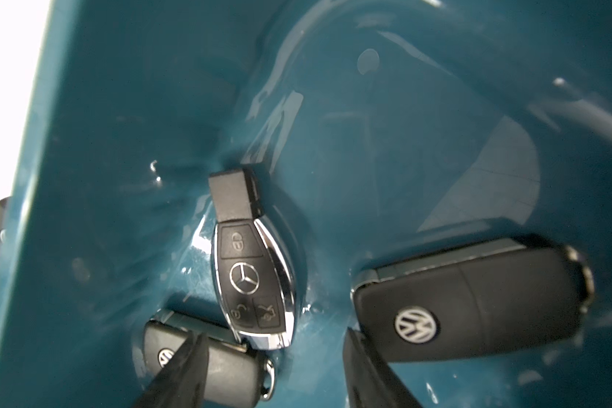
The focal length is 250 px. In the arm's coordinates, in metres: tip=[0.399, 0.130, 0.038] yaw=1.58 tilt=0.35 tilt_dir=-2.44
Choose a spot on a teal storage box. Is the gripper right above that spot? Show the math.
Teal storage box: pixel (83, 139)
Spot straight below the gripper: (279, 332)
Error right in the picture: about -0.036 m
Error up in the picture: about 0.070 m
Picture right, in the arm's axes = (cos(yaw), sin(yaw)) = (cos(1.58), sin(1.58)) = (-0.009, 1.000)
Picture up, in the arm's axes = (-sin(yaw), cos(yaw)) = (-1.000, -0.009)
Move = error right * picture right + error up * picture up = -0.036 * (-0.009, 1.000) + 0.070 * (-1.000, -0.009) = (-0.070, -0.037) m
New position = tip + move = (0.399, 0.130) + (-0.070, -0.037) = (0.329, 0.093) m
Distance to move = sqrt((-0.070)^2 + (-0.037)^2) = 0.079 m
Lined up (within 0.02 m)? 0.079 >= 0.02, so no
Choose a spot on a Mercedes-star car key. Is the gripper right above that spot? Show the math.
Mercedes-star car key: pixel (251, 284)
Spot straight below the gripper: (279, 332)
Error right in the picture: about -0.012 m
Error up in the picture: about 0.019 m
Picture right, in the arm's axes = (cos(yaw), sin(yaw)) = (cos(1.58), sin(1.58)) = (-0.009, 1.000)
Picture up, in the arm's axes = (-sin(yaw), cos(yaw)) = (-1.000, -0.009)
Move = error right * picture right + error up * picture up = -0.012 * (-0.009, 1.000) + 0.019 * (-1.000, -0.009) = (-0.019, -0.012) m
New position = tip + move = (0.399, 0.130) + (-0.019, -0.012) = (0.380, 0.118) m
Distance to move = sqrt((-0.019)^2 + (-0.012)^2) = 0.022 m
Lined up (within 0.02 m)? 0.022 >= 0.02, so no
